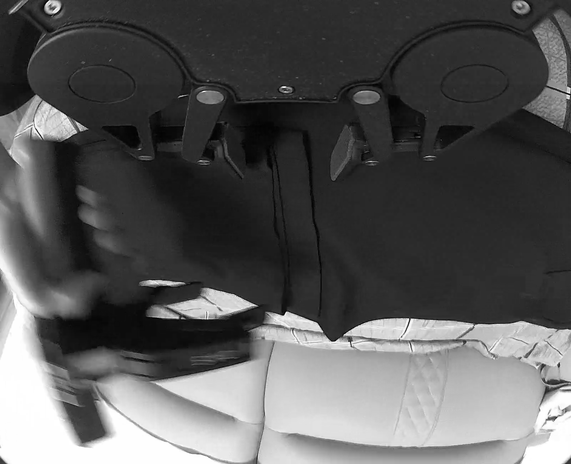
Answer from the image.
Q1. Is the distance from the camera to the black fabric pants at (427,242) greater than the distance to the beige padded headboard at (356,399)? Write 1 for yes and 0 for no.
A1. 0

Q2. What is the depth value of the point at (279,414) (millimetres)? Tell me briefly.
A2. Around 521 millimeters.

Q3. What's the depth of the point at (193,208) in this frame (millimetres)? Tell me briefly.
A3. About 192 millimeters from the camera.

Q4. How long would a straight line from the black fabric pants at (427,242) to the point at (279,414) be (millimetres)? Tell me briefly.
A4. They're about 544 millimeters apart.

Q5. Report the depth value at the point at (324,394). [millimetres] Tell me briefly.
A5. Around 489 millimeters.

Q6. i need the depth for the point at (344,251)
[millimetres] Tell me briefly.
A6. The depth is 193 millimeters.

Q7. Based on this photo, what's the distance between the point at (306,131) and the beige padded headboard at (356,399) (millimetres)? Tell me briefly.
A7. Close to 517 millimeters.

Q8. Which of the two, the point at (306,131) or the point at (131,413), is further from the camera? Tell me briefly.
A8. The point at (131,413) is further.

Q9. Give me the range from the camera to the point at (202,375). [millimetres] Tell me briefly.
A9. The camera is 581 millimeters from the point at (202,375).

